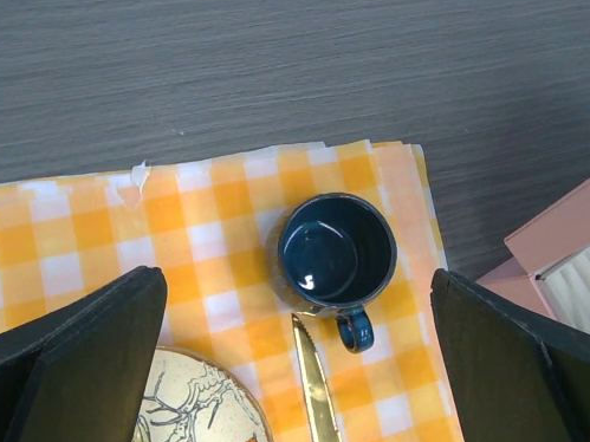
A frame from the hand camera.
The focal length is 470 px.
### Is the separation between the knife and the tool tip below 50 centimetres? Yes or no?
Yes

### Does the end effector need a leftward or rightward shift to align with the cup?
Right

